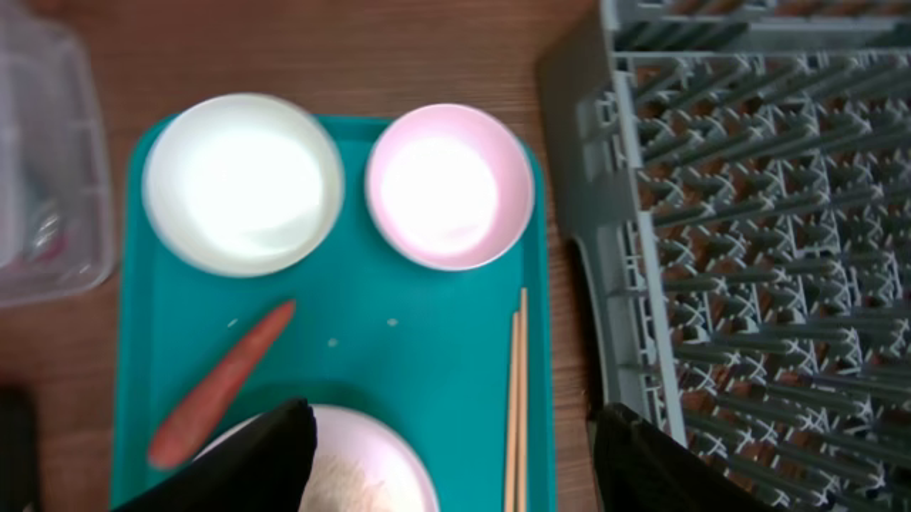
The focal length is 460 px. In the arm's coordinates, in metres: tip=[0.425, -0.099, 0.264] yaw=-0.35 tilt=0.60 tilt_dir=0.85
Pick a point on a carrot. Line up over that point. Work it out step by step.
Carrot: pixel (185, 431)
Going straight down, the gripper lands at: (371, 333)
Error right in the picture ~ -0.118 m
Error up in the picture ~ -0.060 m
Picture right, in the arm's axes = (cos(yaw), sin(yaw)) = (cos(-0.35), sin(-0.35)) = (0.939, -0.343)
Picture up, in the arm's axes = (-sin(yaw), cos(yaw)) = (0.343, 0.939)
Move = error right * picture right + error up * picture up = -0.118 * (0.939, -0.343) + (-0.060) * (0.343, 0.939) = (-0.131, -0.016) m
New position = tip + move = (0.425, -0.099) + (-0.131, -0.016) = (0.294, -0.115) m
Length of the move = sqrt((-0.131)**2 + (-0.016)**2) = 0.132 m
Lined up already (within 0.02 m)? 0.132 >= 0.02, so no
